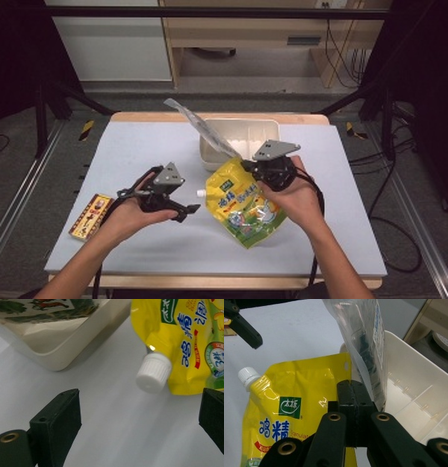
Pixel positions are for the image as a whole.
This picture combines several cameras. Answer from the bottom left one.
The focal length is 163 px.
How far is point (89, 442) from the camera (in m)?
0.197
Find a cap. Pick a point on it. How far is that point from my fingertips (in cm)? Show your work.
Where the fingertips would meet: at (136, 399), depth ≈ 11.4 cm
Cap: at (154, 372), depth ≈ 10.1 cm
Ahead = object depth − fingertip depth = 10.1 − 11.4 = -1.3 cm
Right of the fingertips ≈ 1.0 cm
Down from the fingertips ≈ -1.7 cm
Total distance = √(ahead² + right² + down²) = √((-1.3)² + 1.0² + (-1.7)²) = 2.4 cm
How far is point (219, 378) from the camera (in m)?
0.178
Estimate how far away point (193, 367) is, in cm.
15.4
